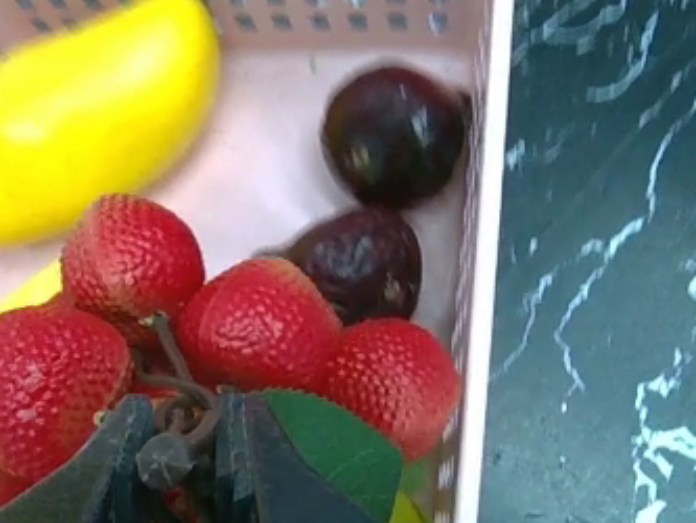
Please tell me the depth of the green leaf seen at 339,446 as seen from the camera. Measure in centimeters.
About 15.9 cm

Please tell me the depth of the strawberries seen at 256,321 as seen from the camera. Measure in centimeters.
About 17.7 cm

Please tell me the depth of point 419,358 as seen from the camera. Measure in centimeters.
About 19.3 cm

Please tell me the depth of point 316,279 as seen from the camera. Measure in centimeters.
About 26.3 cm

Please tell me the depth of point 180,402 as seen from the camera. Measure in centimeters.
About 15.0 cm

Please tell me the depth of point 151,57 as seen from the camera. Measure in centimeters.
About 28.8 cm

